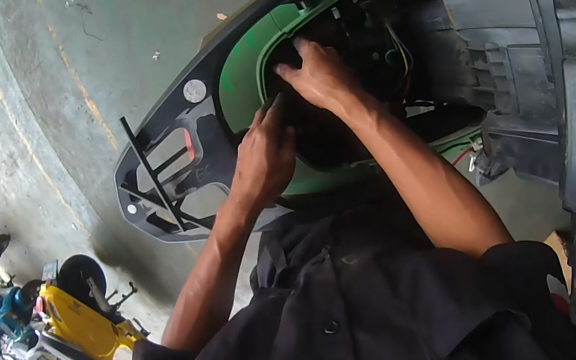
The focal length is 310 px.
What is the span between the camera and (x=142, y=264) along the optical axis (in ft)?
6.37

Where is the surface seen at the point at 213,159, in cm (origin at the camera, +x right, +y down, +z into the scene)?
(-10.6, -3.0, 42.9)

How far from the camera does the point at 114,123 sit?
1427 millimetres

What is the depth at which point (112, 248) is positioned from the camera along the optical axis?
2.07 m

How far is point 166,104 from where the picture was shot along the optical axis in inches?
15.55

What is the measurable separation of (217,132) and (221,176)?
65 mm

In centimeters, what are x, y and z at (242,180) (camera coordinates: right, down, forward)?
(-5.3, 0.1, 35.9)

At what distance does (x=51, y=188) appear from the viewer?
72.18 inches

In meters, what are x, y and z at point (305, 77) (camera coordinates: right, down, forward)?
(0.021, -0.130, 0.375)

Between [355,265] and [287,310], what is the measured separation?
0.271 ft

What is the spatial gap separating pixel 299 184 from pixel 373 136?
0.22 m

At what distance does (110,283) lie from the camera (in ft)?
7.82

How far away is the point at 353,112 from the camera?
344 millimetres

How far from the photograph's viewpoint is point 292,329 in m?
0.23

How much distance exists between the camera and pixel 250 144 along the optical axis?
0.37 metres
